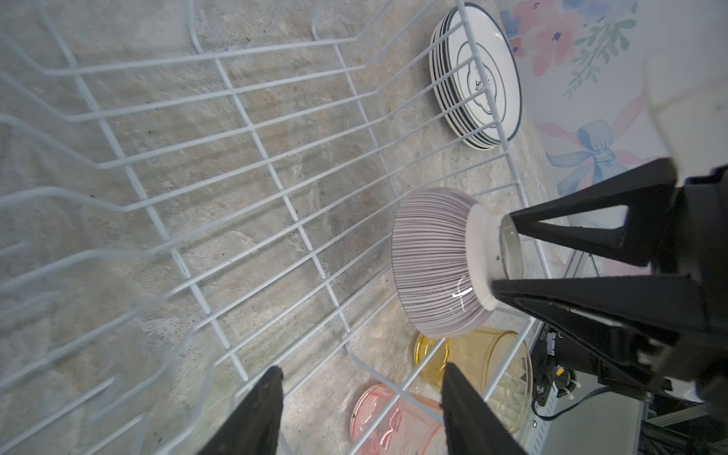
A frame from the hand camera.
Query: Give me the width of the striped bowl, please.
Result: roughly 0.088 m
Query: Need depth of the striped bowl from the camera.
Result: Around 0.159 m.
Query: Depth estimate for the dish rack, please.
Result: It's roughly 0.155 m from the lens.
